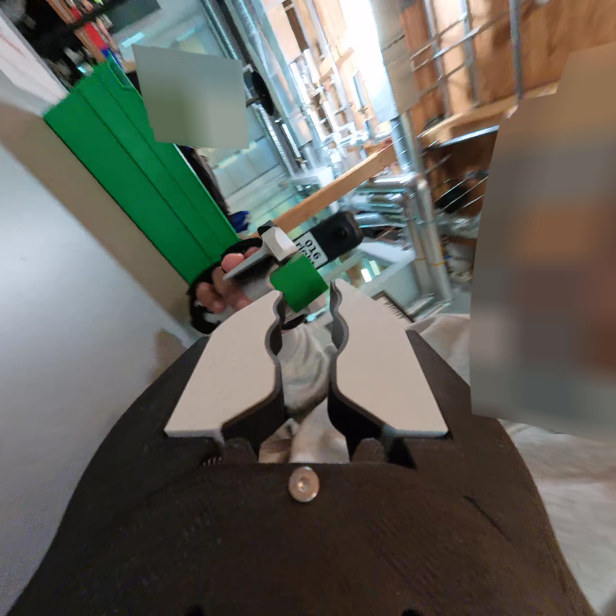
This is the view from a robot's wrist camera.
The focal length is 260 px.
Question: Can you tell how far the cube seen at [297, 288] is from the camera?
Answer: 15.2 centimetres

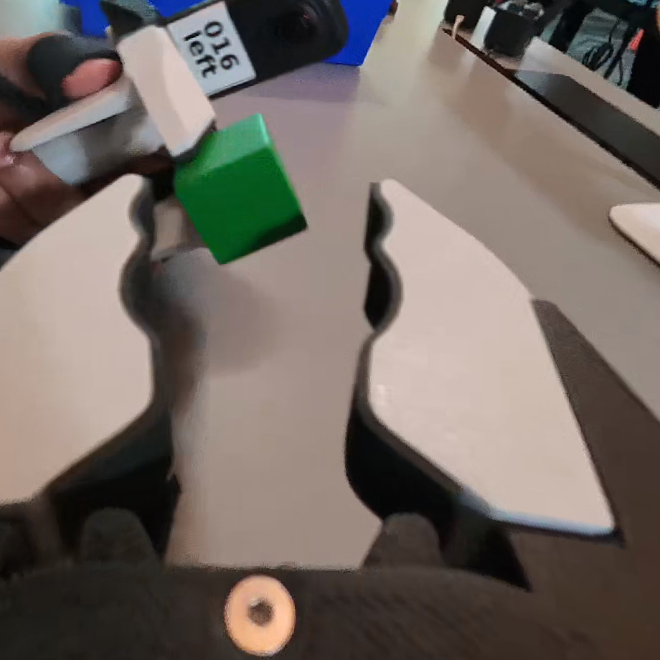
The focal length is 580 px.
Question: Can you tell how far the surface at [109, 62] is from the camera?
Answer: 16.8 centimetres

